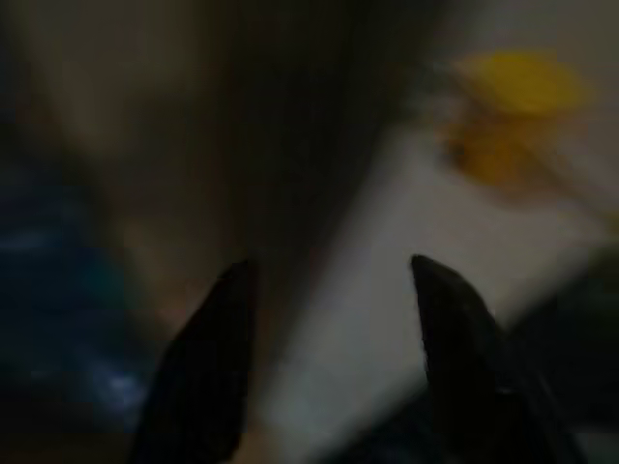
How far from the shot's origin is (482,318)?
8.1 cm

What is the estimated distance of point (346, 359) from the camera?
2.693 feet

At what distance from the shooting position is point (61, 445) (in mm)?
807

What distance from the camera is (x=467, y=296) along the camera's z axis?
0.287 feet

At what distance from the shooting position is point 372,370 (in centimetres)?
82.3
